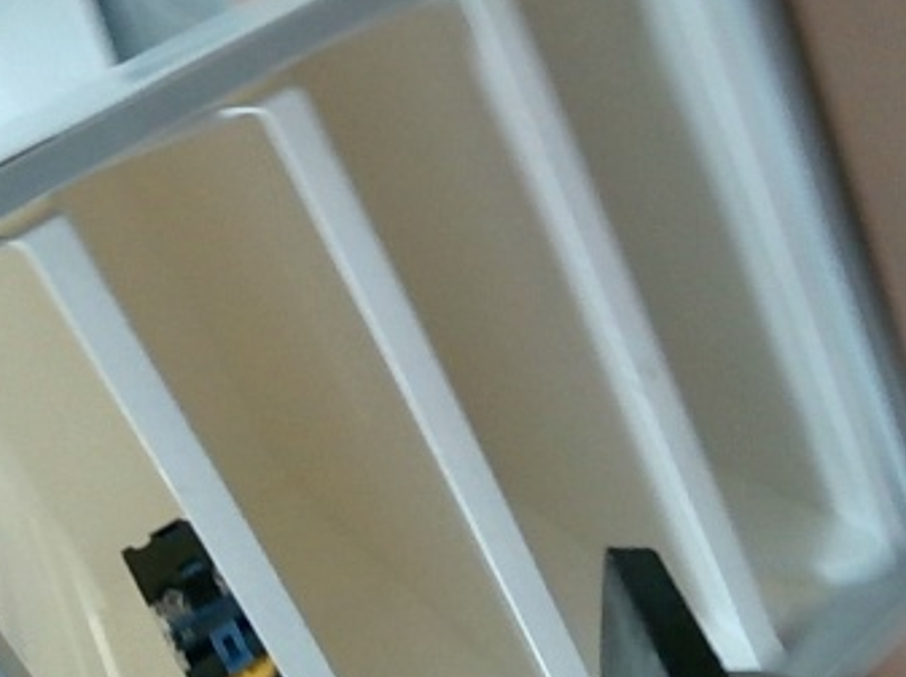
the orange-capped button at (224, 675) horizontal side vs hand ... Left
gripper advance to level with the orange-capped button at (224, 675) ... 0.121 m
